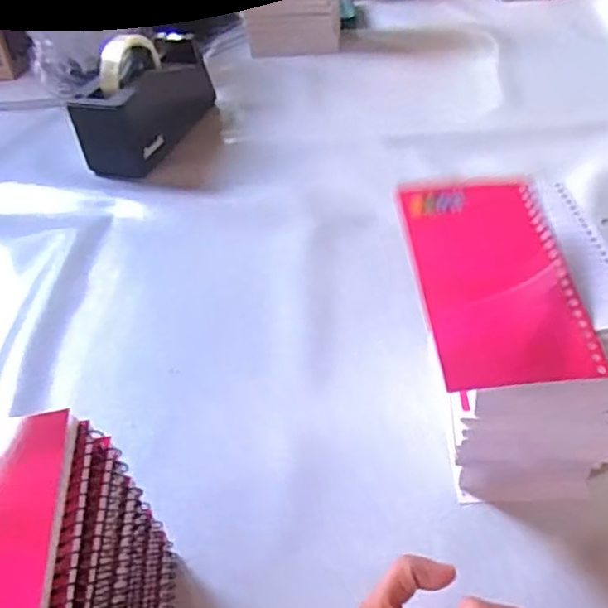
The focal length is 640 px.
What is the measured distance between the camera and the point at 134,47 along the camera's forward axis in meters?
0.73

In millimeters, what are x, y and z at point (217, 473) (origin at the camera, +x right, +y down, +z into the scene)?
(-58, 114, 433)

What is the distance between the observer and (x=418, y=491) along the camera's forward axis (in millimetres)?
410

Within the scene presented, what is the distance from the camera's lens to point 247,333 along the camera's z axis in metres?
0.54

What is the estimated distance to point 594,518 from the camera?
0.38 m

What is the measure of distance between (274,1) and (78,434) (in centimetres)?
74.6

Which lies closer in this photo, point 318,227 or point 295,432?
point 295,432

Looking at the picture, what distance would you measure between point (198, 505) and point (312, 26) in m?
0.71

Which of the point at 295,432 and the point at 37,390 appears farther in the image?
the point at 37,390

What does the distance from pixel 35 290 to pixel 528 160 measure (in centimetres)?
49.6

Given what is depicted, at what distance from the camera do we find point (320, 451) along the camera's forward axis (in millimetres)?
440

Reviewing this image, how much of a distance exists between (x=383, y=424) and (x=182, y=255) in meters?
0.27

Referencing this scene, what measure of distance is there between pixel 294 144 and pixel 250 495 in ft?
1.55

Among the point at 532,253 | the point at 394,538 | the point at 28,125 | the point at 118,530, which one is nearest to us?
the point at 118,530

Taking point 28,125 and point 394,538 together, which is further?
point 28,125

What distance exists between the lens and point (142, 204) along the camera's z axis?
68.5 cm

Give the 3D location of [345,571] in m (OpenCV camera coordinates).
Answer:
(0.024, 0.156, 0.375)

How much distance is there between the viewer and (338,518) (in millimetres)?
402

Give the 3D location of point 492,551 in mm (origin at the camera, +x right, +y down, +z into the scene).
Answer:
(109, 143, 373)

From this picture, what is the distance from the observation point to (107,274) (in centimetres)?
60.1

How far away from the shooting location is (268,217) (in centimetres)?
65.2

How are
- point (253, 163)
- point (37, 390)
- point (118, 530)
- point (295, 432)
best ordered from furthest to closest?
point (253, 163), point (37, 390), point (295, 432), point (118, 530)

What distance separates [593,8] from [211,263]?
0.70 metres
